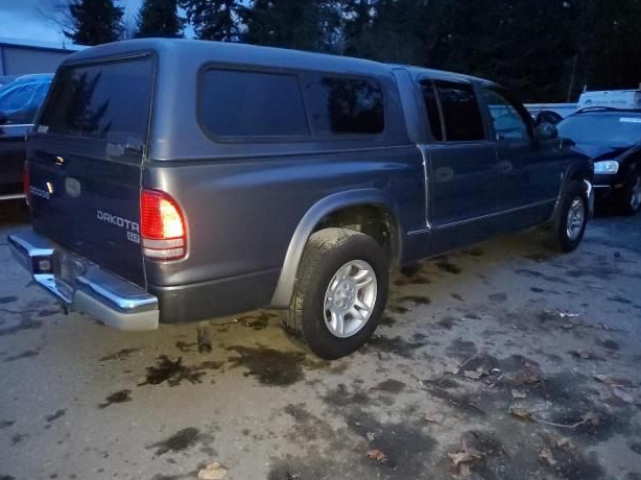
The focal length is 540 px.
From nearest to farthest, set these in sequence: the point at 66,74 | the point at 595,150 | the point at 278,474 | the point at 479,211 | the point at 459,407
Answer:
the point at 278,474
the point at 459,407
the point at 66,74
the point at 479,211
the point at 595,150

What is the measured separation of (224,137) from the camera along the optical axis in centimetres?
287

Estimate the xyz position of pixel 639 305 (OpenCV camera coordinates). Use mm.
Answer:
(2787, 570, 4757)

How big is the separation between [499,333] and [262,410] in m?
1.99

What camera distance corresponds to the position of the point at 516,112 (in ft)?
17.4

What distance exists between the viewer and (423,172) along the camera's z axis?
4.03 m

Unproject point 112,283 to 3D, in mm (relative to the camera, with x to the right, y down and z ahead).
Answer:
(-1128, 235, 2949)

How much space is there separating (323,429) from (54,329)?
89.3 inches

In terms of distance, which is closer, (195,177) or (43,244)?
(195,177)

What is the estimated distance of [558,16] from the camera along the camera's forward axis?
30.2 m

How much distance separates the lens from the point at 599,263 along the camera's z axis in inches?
237

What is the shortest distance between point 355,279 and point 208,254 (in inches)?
46.8

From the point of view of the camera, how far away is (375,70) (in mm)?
3867

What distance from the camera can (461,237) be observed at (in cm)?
459

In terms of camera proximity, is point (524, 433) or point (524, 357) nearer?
point (524, 433)

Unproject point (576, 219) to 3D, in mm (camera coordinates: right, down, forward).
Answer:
(3005, -239, 6383)

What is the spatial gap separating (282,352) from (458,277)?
7.65ft

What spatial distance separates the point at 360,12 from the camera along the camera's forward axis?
120 ft

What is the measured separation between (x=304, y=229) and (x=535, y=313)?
93.0 inches

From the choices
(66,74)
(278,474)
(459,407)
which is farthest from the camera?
(66,74)

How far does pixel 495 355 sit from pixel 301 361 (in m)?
1.34

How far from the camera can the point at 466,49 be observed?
3252 cm

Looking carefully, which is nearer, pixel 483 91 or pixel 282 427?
pixel 282 427
